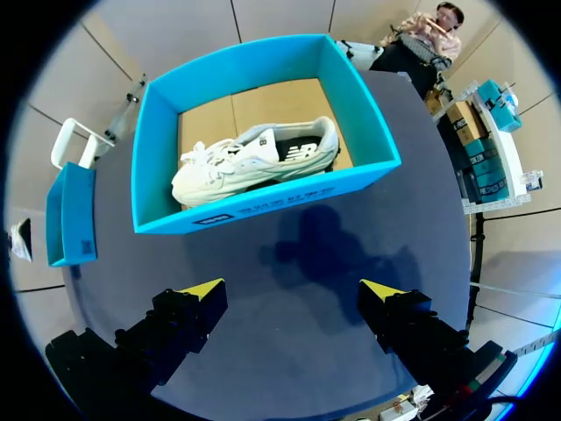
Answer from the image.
- At what distance from the camera does point (244, 239) appear? (in cm) Use a full sentence.
- The z-distance from the camera to point (244, 239) is 32.6 cm.
- does the camera sit more than 20 cm from point (290, 262)
Return a boolean.
- true
- I need to know which of point (207, 170) and point (145, 248) is farther from the camera. Use a full sentence.
- As for point (207, 170) and point (145, 248), the farther away is point (145, 248).
- Range to point (271, 175)? (in cm) Use a full sentence.
- Point (271, 175) sits 25.3 cm from the camera.
- I need the actual distance from point (244, 239) to point (290, 262), not the on-screen one. (in cm) Use a full sentence.
- From point (244, 239) to point (290, 262) it is 9.4 cm.
- Looking at this photo, what's the depth of point (302, 340)? (in cm) Use a full sentence.
- The camera is separated from point (302, 340) by 31.1 cm.
- Please compute the straight-line distance between point (271, 175) and point (207, 170). (in cm) Use a full sentence.
- From point (271, 175) to point (207, 170) it is 9.7 cm.
- So how far away from us is point (408, 159) in this picture? (in cm) Use a full sentence.
- From the lens, point (408, 159) is about 34.8 cm away.
